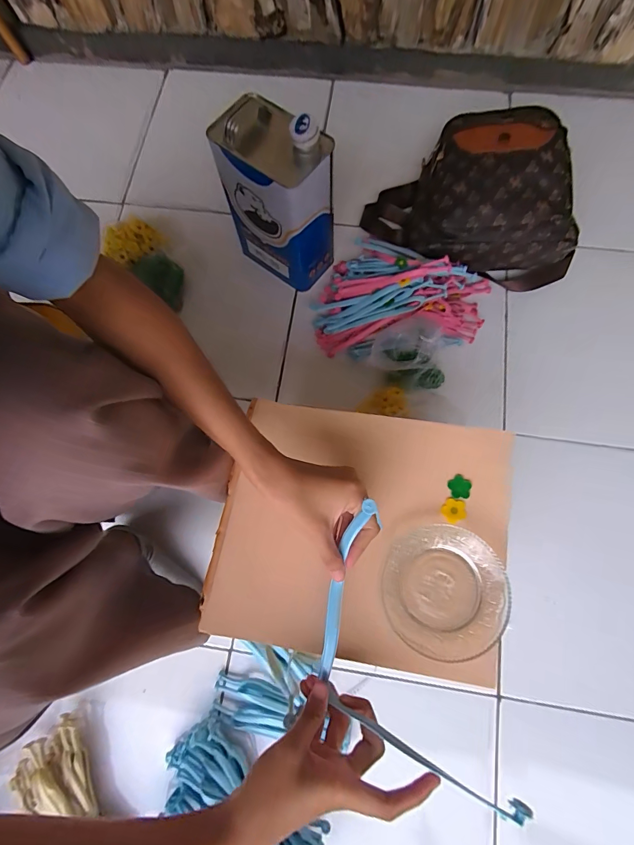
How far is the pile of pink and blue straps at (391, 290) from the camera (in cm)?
66.8
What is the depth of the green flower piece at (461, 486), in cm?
39.2
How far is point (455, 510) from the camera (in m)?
0.39
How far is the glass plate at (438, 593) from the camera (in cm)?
36.4
